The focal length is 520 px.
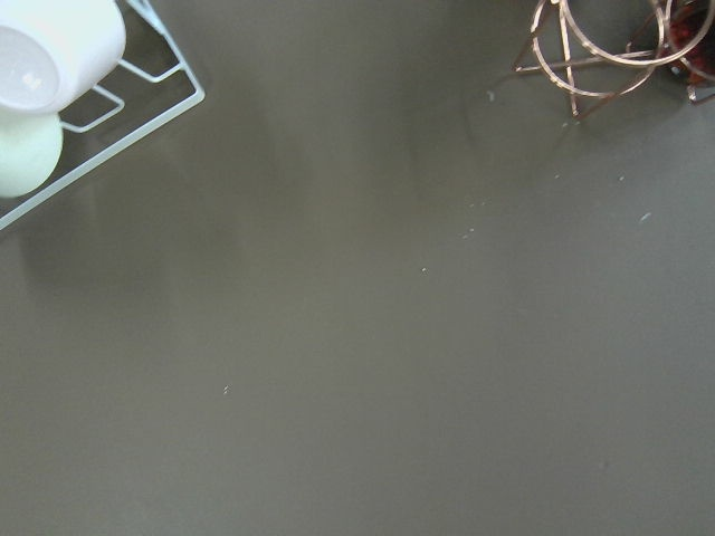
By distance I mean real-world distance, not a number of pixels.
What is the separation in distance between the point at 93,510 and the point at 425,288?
0.332 meters

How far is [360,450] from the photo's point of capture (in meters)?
0.413

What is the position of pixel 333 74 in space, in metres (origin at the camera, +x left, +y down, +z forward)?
(0.019, -0.156, 0.412)

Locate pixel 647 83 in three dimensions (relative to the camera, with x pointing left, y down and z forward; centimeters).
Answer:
(-22.4, -14.6, 40.1)

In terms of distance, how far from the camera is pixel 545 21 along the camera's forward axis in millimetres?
395

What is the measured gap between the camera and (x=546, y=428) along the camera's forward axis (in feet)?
1.338

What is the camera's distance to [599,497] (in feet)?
1.340

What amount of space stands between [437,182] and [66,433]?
368 mm

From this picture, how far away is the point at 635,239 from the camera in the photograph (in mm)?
403

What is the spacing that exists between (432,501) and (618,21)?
1.320 ft

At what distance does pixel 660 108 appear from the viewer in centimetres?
40.0

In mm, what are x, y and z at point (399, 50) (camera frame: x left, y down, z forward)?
(-33, -174, 409)

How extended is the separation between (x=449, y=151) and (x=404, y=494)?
27.3 cm

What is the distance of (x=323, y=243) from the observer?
16.30 inches

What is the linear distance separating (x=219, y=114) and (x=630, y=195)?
33.0 cm

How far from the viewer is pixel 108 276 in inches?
16.77

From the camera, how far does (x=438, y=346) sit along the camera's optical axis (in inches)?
16.10

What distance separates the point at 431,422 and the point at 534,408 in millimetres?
81
